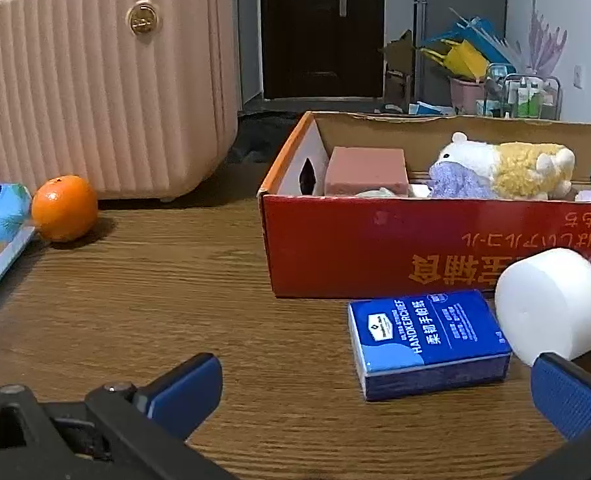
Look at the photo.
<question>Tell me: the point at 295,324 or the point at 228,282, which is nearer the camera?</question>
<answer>point at 295,324</answer>
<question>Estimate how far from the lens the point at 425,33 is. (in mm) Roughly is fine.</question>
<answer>2636</answer>
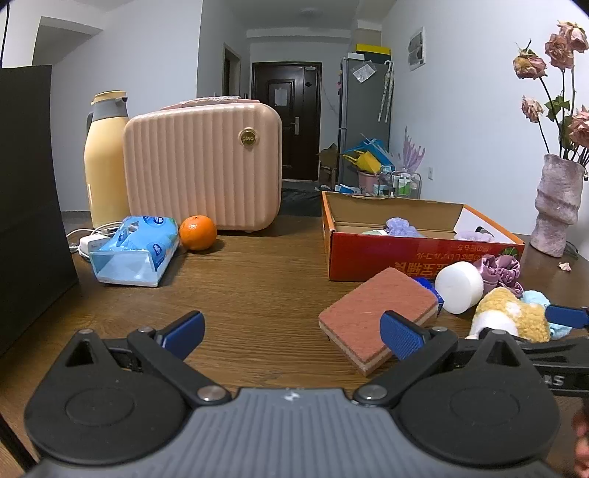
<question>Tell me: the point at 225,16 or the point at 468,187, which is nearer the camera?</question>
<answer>point at 468,187</answer>
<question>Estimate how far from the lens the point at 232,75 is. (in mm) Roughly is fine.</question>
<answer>3483</answer>
